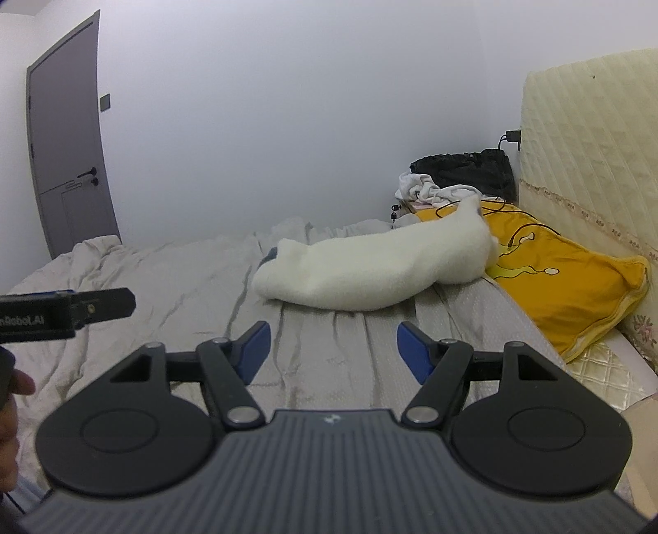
Which is more close to camera, the spot at pixel (288, 156) or the smooth yellow fabric pillow seen at (568, 288)?
=> smooth yellow fabric pillow seen at (568, 288)
Which is more close to camera, the spot at pixel (128, 241) or the spot at pixel (461, 129)?
=> spot at pixel (461, 129)
Report the depth value at the spot at pixel (476, 26). Answer in inches.
=> 38.2
Guess how far the spot at pixel (159, 48) is from the lens. Answer in inches.
=> 41.2
What's the distance between the smooth yellow fabric pillow seen at (568, 288) and the spot at pixel (318, 47) (inches)?
=> 49.0
